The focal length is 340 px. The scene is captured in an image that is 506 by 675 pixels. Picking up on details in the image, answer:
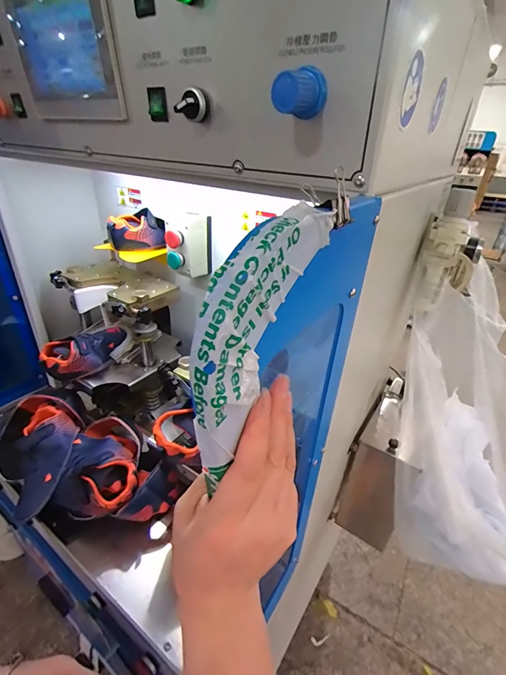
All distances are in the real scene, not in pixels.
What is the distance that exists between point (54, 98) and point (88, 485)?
61.6 centimetres

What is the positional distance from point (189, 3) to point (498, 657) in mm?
1825

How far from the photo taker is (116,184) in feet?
2.528

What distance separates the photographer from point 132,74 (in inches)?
14.02

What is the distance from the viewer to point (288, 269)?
0.194 metres

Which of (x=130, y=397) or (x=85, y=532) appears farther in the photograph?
(x=130, y=397)

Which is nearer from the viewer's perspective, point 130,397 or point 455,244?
point 455,244

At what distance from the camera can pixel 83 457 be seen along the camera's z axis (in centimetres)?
65.0

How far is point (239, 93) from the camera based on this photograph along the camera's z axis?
0.353m

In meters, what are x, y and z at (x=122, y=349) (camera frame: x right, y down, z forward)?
(-0.314, 0.028, 0.808)

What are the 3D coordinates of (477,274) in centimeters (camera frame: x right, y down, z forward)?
(39.6, -11.0, 59.3)

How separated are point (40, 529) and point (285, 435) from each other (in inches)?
25.86

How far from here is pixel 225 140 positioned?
14.76 inches

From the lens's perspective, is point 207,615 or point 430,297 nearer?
point 207,615

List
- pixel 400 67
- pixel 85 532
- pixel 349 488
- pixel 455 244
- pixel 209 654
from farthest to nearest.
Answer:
pixel 349 488 > pixel 85 532 > pixel 455 244 > pixel 400 67 > pixel 209 654

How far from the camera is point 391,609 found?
1.222 m

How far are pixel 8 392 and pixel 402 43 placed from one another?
43.26 inches

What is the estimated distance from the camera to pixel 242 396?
0.188m

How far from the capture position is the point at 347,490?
2.799 ft

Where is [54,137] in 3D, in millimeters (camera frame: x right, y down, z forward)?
(-313, -316, 531)

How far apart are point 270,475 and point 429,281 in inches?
20.04

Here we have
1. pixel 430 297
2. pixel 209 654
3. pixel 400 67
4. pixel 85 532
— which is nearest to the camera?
pixel 209 654

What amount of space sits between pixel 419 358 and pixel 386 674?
1.145 m
